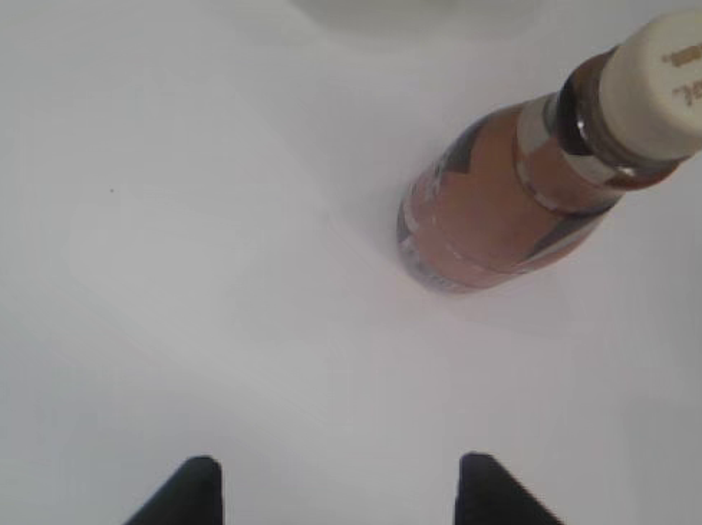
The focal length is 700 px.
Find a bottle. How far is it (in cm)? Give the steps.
Location: (530, 180)
Edge pixels: (543, 97), (608, 210)
Span in the image = sqrt((608 - 543)**2 + (210 - 97)**2) = 130 px
Actual span ~ 3.7 cm
Distance = focal length * actual span / span in the image = 700 * 3.7 / 130 = 19.9 cm
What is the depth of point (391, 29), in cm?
32.0
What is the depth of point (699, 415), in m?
0.328
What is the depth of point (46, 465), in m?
0.273
